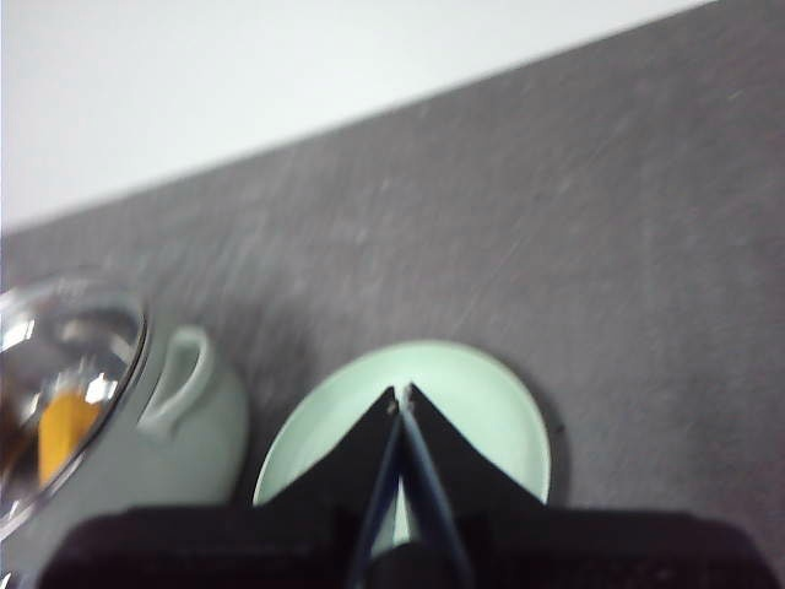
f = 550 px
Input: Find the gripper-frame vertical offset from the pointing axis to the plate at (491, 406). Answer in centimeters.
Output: down 13.6 cm
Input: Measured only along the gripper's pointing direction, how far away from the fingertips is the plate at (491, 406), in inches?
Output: 8.2 in
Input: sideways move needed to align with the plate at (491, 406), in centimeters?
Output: right 6.1 cm
